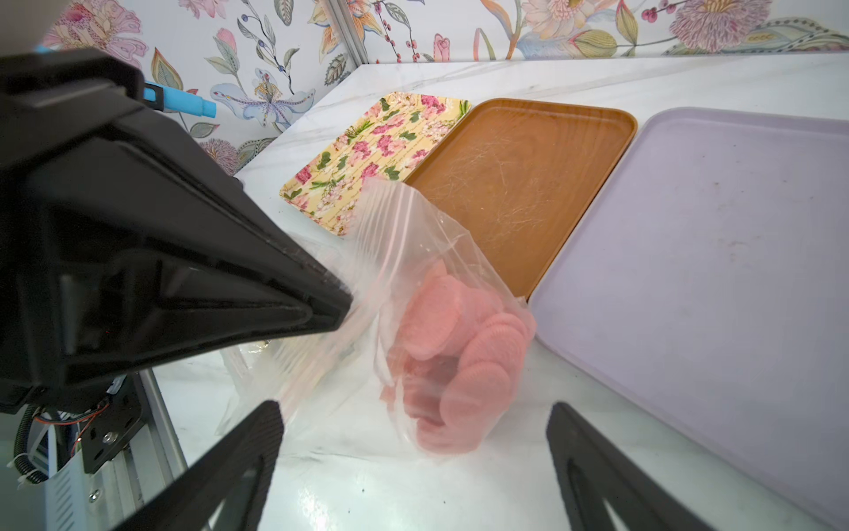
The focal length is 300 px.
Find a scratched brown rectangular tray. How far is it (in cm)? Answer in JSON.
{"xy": [514, 174], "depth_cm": 36.9}
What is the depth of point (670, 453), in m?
0.19
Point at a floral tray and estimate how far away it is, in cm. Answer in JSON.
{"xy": [399, 129], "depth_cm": 52.0}
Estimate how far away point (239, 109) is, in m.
0.67
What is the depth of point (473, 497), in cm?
20.6
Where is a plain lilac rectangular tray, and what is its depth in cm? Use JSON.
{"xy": [691, 297], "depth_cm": 22.8}
